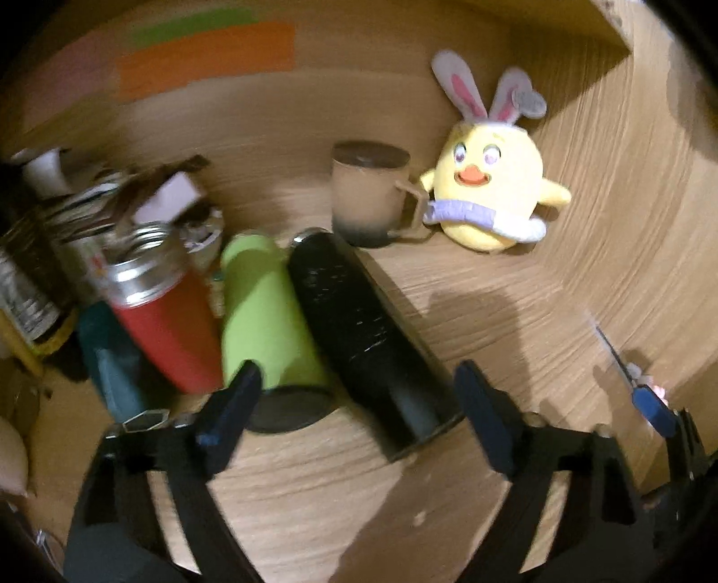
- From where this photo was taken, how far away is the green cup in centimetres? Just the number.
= 16.3
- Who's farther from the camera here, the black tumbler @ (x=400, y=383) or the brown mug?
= brown mug
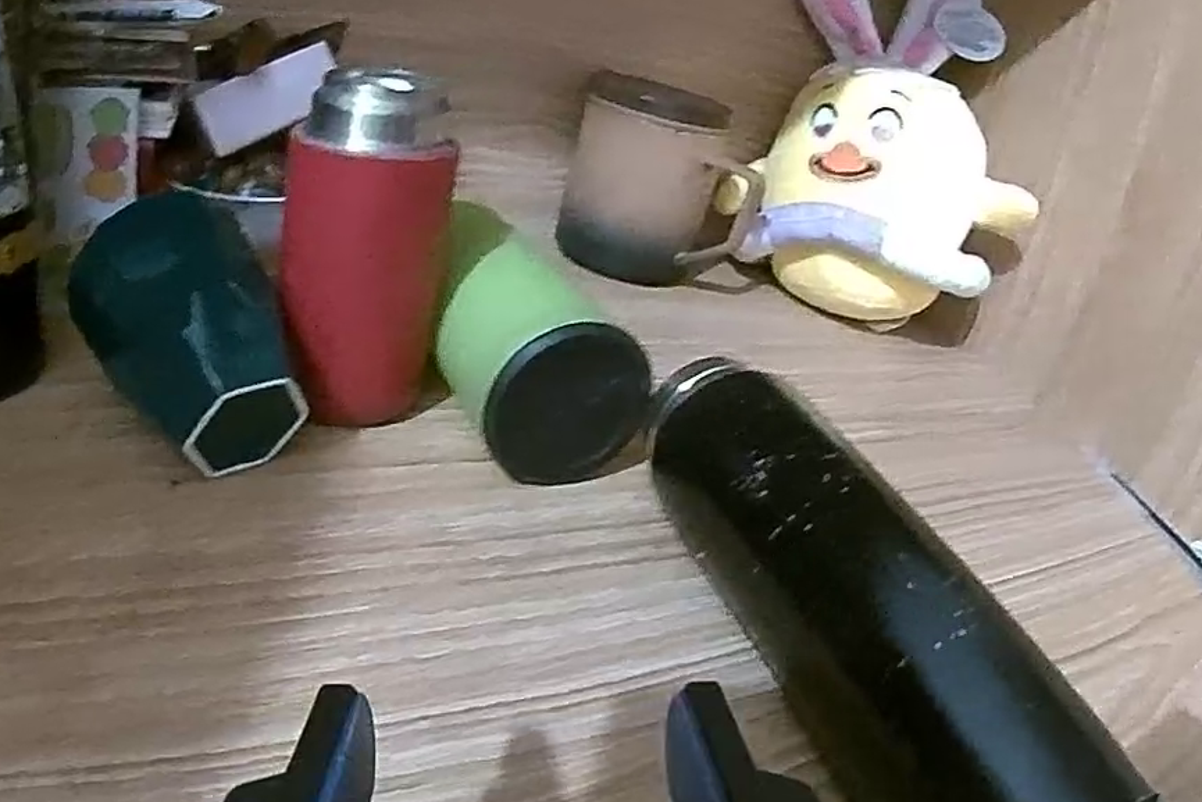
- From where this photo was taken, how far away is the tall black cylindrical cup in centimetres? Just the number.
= 17.3
